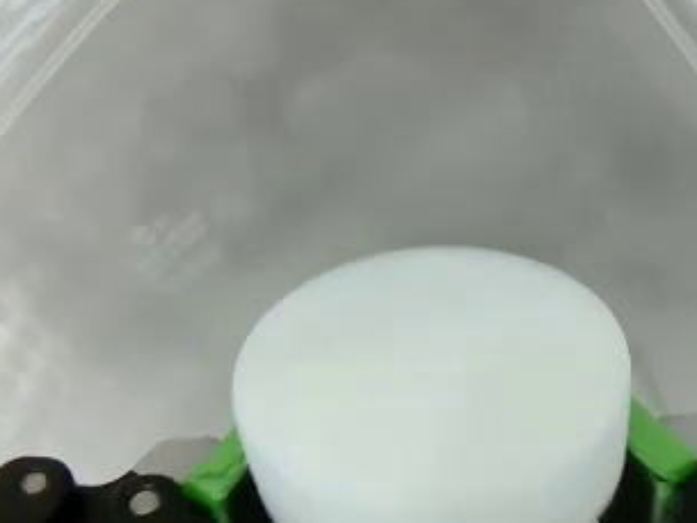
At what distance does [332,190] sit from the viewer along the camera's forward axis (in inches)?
5.68

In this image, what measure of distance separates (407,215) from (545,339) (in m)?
0.04

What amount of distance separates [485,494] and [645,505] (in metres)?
0.03

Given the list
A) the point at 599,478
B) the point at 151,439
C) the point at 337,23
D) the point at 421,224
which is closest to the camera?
the point at 599,478

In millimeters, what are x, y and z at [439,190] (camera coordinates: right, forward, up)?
(16, 144, 12)

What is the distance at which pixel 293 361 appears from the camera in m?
0.11

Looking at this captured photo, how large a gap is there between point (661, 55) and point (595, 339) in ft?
0.17

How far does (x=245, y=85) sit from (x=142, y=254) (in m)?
0.04

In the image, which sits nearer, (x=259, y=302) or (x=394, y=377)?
(x=394, y=377)

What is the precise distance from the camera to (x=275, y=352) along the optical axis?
0.376 feet

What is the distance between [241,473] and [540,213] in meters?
0.07

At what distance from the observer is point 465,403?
104 mm

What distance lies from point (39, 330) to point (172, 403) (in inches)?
1.28

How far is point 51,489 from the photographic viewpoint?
0.344 feet

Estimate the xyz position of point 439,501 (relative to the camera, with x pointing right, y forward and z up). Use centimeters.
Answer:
(1.1, 9.7, -2.9)

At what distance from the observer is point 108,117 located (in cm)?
13.6

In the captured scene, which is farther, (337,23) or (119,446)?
(119,446)

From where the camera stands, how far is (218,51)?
129 mm

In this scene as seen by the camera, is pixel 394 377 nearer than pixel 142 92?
Yes

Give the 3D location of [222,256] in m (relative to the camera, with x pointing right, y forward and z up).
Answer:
(-0.023, 0.153, 0.001)

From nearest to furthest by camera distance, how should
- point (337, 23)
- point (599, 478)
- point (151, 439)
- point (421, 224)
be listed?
point (599, 478)
point (337, 23)
point (421, 224)
point (151, 439)

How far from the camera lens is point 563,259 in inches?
6.02

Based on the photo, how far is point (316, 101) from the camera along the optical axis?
134mm
